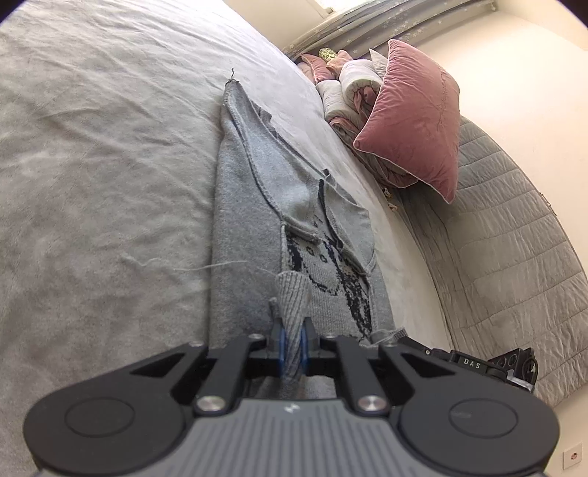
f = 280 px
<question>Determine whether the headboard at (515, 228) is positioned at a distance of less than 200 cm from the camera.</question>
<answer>yes</answer>
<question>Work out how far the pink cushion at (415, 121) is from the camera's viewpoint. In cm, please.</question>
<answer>About 75.0 cm from the camera.</answer>
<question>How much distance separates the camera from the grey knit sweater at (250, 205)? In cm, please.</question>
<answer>22.2 cm from the camera.</answer>
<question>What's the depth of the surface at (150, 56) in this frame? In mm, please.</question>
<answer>Roughly 212 mm.</answer>
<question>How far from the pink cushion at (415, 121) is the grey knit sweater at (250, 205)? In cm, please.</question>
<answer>It comes to 79.6 cm.</answer>
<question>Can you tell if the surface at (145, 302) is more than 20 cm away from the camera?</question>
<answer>no</answer>
